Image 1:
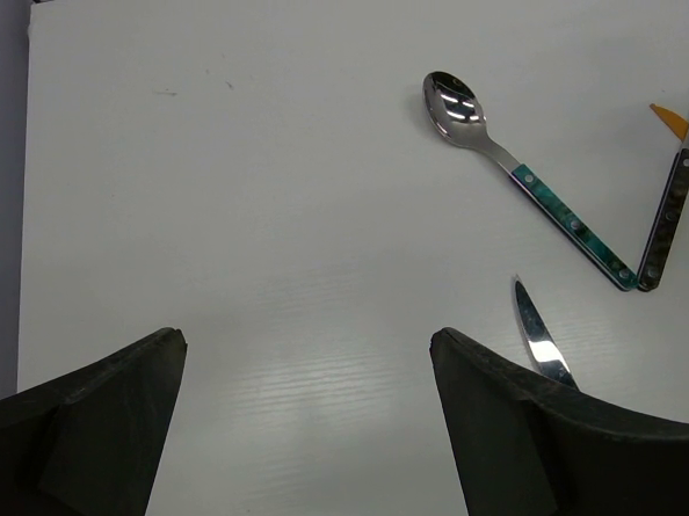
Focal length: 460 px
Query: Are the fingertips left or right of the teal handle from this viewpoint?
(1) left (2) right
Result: (1)
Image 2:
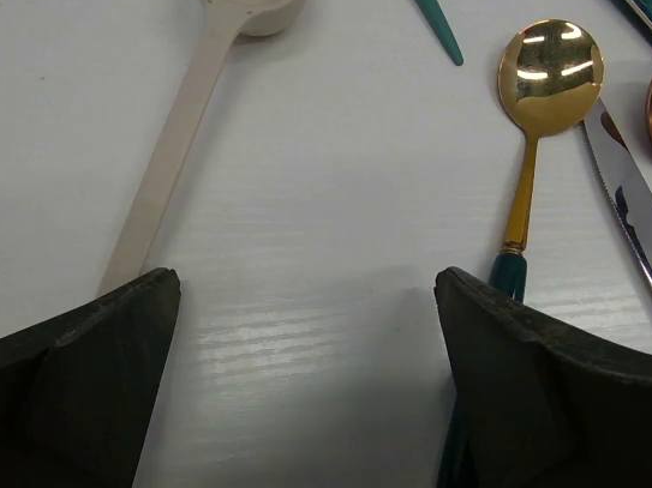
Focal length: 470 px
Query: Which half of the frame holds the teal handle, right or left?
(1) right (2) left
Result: (1)
